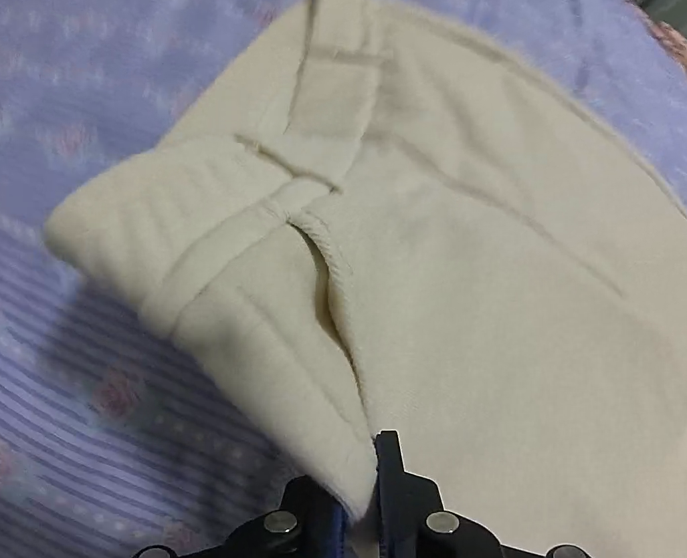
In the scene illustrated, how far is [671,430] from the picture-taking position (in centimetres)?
21.2

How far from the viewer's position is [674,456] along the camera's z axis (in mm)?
205

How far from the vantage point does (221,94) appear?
20.5 centimetres

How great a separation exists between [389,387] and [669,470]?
231 mm

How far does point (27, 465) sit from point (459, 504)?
19.2cm

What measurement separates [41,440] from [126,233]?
97 mm

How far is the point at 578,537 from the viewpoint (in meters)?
0.165

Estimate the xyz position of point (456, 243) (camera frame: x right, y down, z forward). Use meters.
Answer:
(0.056, -0.018, 0.200)

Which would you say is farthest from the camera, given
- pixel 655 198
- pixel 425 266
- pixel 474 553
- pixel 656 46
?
pixel 656 46

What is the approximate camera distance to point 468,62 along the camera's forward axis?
272 millimetres

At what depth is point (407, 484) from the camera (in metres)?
0.084

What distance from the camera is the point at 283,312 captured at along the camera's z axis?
0.461 ft

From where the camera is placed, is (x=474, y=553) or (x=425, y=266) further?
(x=425, y=266)

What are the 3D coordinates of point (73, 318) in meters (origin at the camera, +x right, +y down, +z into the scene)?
(-0.120, 0.013, 0.155)

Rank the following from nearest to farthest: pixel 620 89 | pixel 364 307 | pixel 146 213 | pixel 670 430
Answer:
pixel 146 213 < pixel 364 307 < pixel 670 430 < pixel 620 89

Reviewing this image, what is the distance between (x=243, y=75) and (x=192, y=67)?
4.3 centimetres

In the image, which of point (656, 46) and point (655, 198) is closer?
point (655, 198)

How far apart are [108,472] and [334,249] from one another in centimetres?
13.1

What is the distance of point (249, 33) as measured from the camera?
244 millimetres

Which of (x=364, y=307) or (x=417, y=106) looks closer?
(x=364, y=307)

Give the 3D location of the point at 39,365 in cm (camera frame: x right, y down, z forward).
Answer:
(-13.4, 3.2, 14.2)

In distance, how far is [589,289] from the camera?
21.8cm

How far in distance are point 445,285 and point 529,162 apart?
127 millimetres
